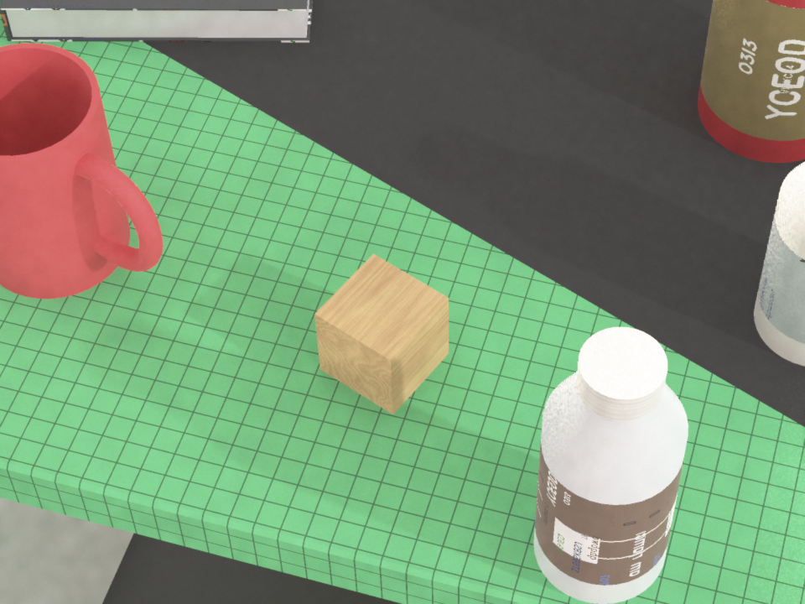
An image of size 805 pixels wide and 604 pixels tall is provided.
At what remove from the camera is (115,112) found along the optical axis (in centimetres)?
86.1

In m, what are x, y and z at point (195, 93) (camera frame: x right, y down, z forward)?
(-0.098, -0.099, 0.867)

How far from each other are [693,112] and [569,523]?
26.6cm

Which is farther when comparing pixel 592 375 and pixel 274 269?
pixel 274 269

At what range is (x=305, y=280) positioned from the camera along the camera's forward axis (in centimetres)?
79.8

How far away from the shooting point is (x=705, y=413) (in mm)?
751

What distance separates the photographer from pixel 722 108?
0.824 meters

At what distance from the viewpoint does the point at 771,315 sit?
0.756 m

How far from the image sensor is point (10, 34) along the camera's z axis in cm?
88.9

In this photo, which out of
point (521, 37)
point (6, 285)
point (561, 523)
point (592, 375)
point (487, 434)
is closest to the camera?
point (592, 375)

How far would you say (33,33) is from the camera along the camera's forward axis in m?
0.889

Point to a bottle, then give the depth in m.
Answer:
(610, 470), 0.629 m

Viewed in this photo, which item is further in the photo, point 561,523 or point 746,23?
point 746,23

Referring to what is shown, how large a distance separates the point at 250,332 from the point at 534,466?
5.38 inches

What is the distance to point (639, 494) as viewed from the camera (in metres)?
0.638

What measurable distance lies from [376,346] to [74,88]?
17.4 centimetres

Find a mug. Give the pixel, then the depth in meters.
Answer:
[63,180], 0.741 meters

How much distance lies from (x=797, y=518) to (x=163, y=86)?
361 mm

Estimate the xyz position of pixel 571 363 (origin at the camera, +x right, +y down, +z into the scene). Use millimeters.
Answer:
(71, 26, 768)
